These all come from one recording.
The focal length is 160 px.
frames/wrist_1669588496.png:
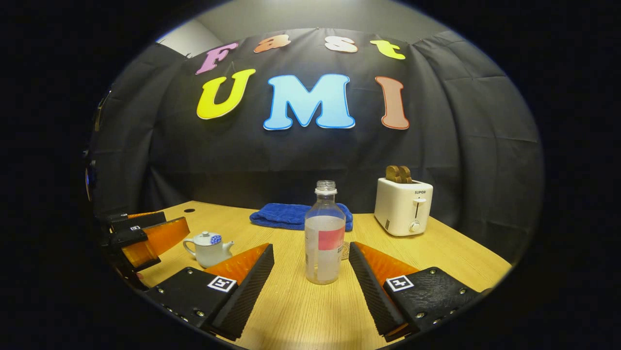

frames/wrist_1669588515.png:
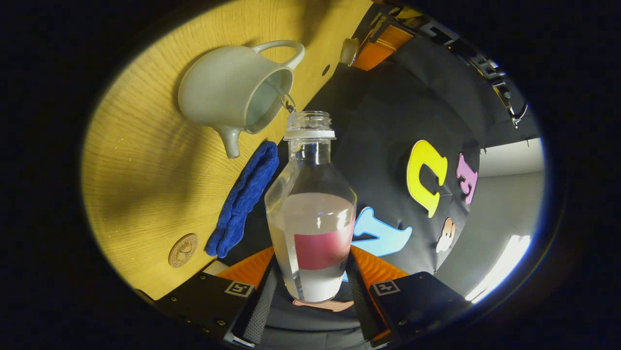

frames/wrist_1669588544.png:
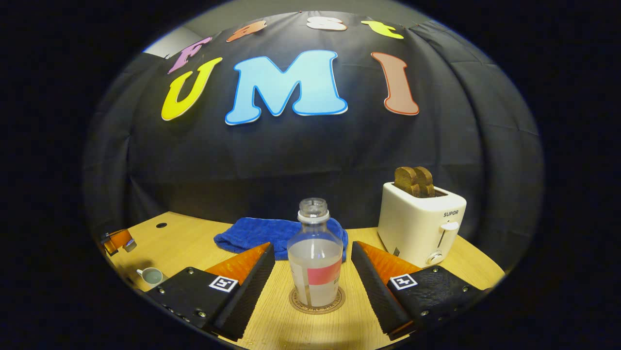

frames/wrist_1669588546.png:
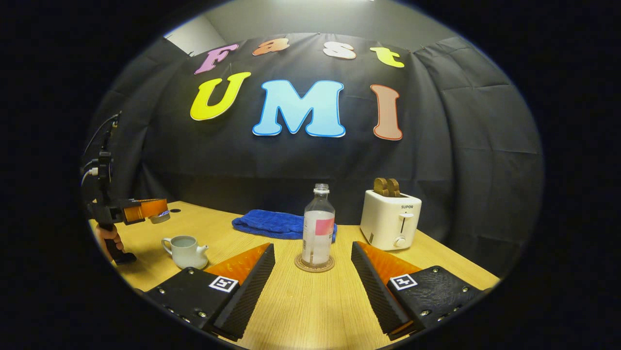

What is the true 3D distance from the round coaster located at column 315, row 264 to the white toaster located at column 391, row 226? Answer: It's about 204 mm.
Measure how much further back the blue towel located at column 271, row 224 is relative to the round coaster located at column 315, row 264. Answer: My estimate is 177 mm.
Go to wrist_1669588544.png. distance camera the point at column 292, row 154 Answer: I'd say 399 mm.
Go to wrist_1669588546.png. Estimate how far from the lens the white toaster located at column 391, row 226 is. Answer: It's about 322 mm away.
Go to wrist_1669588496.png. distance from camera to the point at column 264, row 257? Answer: 110 mm from the camera.
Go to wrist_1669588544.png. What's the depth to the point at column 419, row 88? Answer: 355 mm.
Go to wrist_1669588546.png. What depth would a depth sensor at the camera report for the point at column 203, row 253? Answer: It's 203 mm away.
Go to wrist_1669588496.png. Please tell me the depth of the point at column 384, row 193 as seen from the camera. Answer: Depth: 445 mm.
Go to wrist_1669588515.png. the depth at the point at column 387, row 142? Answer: 509 mm, roughly.
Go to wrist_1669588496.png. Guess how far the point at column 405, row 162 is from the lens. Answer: 560 mm, roughly.
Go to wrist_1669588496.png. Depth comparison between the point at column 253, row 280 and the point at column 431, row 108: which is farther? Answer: I think the point at column 431, row 108.
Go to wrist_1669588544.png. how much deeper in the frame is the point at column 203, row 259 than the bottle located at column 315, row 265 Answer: Approximately 129 mm.
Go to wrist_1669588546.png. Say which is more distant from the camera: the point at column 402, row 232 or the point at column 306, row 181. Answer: That's the point at column 306, row 181.
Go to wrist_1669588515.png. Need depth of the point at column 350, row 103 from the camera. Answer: It's 507 mm away.
